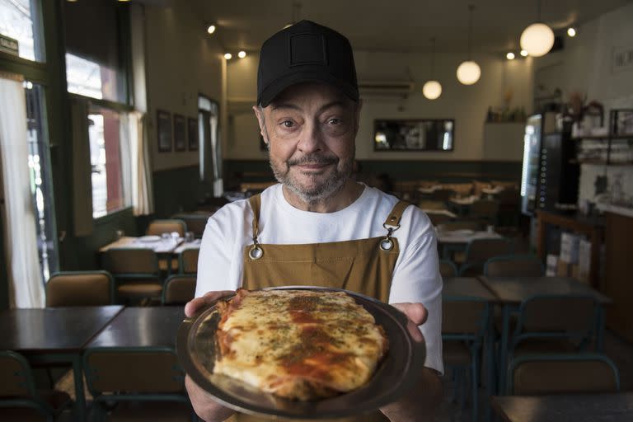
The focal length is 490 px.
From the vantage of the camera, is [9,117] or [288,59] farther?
[9,117]

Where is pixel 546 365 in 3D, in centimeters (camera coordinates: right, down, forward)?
(103, 69, 220)

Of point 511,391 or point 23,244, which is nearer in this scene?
point 511,391

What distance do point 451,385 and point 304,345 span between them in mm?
3370

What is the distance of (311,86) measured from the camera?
3.80 feet

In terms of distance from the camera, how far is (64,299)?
3463mm

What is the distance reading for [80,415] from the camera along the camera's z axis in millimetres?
2523

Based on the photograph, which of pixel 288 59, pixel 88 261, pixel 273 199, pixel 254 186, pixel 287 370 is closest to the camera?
pixel 287 370

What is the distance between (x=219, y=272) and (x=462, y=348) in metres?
2.50

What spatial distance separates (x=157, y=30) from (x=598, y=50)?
6.92 metres

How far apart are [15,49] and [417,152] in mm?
10238

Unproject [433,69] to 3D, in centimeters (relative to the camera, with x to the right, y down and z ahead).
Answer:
(291, -353, 1226)

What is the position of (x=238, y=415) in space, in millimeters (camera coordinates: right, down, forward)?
(-178, 469, 1124)

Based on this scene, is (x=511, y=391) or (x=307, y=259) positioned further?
(x=511, y=391)

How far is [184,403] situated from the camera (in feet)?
8.38

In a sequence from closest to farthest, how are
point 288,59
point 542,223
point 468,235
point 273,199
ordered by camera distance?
point 288,59 < point 273,199 < point 468,235 < point 542,223

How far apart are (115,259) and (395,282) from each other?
3935 millimetres

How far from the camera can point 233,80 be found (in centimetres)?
1223

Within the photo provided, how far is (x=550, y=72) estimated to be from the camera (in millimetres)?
10125

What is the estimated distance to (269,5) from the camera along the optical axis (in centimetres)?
789

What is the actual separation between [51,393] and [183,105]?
602 cm

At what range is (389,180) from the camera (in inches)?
466

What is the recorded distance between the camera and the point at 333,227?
1.29 metres
